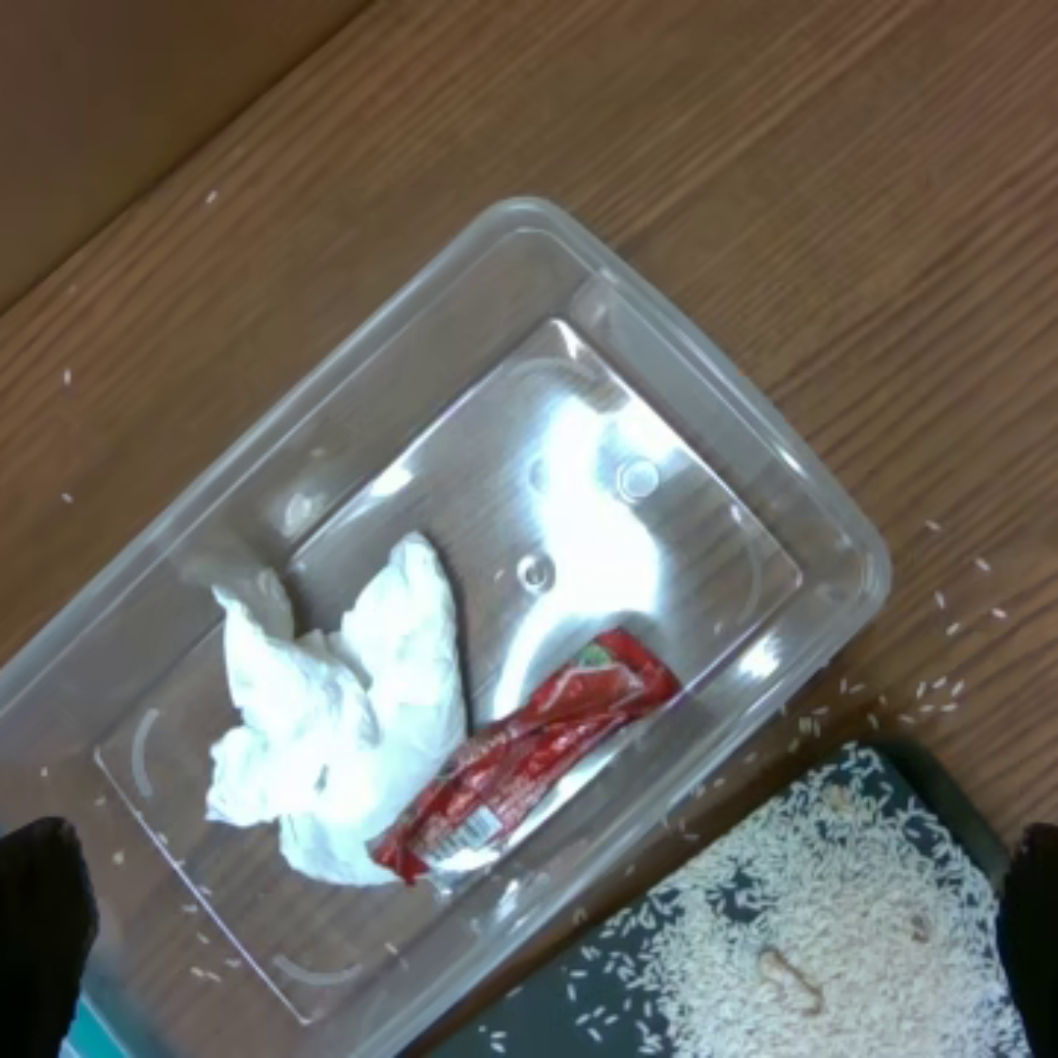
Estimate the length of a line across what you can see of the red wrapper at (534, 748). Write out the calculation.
True span ≈ 13.1 cm
Opposite edges: (390, 869), (649, 652)
Apparent span = √((649 - 390)² + (869 - 652)²) = 338 px
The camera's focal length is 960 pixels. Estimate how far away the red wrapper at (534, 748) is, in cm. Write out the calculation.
Distance = focal length · true span / apparent span = 960 · 13.1 / 338 = 37.2 cm
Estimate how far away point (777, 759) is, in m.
0.397
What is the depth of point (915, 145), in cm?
42.0
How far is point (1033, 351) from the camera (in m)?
0.406
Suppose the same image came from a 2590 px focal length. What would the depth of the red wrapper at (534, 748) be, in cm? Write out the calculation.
Distance = focal length · true span / apparent span = 2590 · 13.1 / 338 = 100.4 cm
